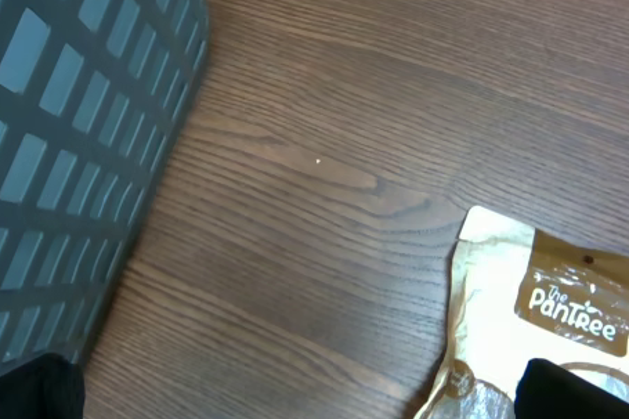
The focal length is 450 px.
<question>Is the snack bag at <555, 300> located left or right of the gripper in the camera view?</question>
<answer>Right</answer>
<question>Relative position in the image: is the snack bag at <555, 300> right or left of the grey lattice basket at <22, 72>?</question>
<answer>Right</answer>
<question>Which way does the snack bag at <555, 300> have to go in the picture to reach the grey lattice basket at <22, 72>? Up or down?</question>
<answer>Up</answer>
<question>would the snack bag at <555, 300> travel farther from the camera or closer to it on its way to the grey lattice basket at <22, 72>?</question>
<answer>Closer</answer>
